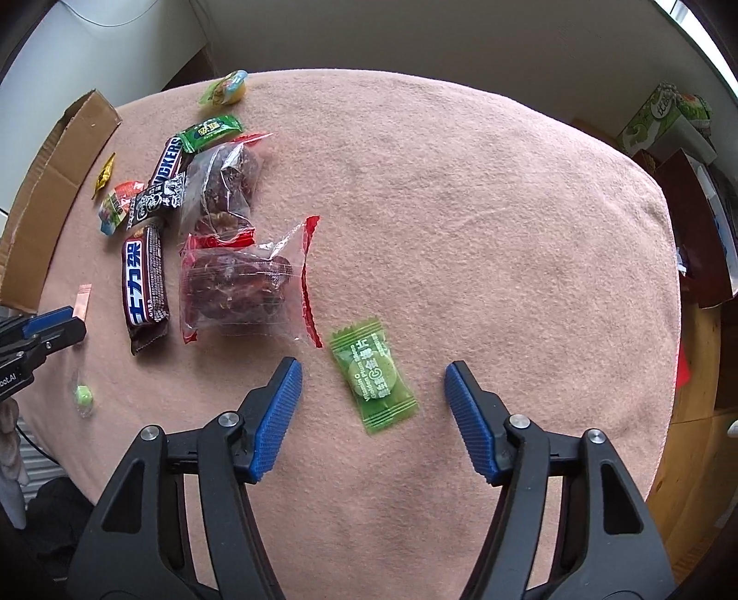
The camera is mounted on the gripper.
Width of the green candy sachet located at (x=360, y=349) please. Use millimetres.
22 millimetres
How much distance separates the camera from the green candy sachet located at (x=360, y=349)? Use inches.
4.9 inches
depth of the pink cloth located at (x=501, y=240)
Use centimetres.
13.5 centimetres
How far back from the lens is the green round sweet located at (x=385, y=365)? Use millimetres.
122 millimetres
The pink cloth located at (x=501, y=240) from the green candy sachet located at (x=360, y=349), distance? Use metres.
0.090 metres
